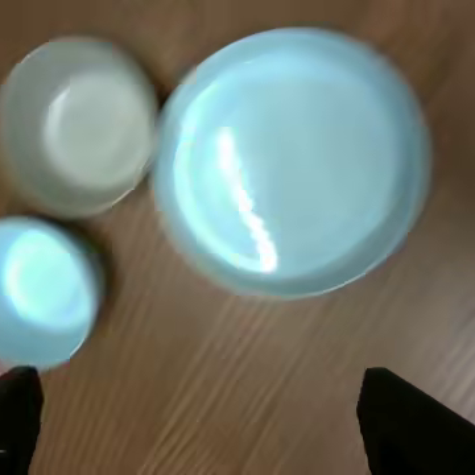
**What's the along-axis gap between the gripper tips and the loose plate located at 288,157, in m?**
About 0.240 meters along the axis.

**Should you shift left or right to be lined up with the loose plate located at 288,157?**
From what I can see, right.

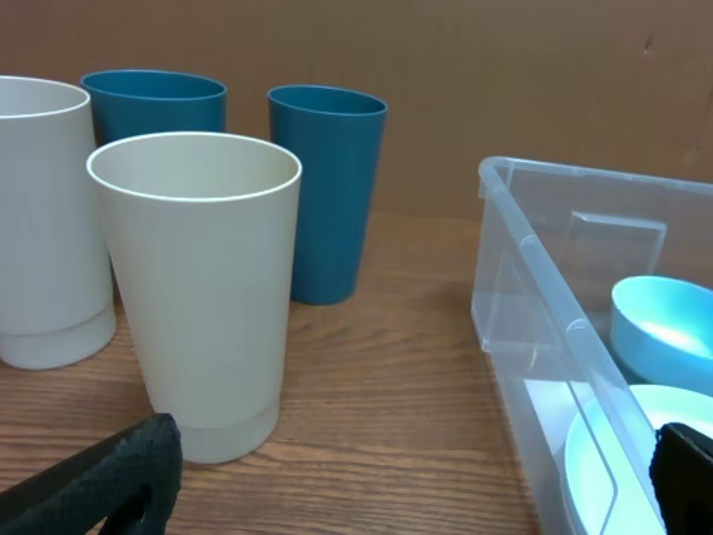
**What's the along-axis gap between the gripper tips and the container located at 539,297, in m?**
About 0.142 meters along the axis.

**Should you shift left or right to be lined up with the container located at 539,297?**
From what I can see, right.

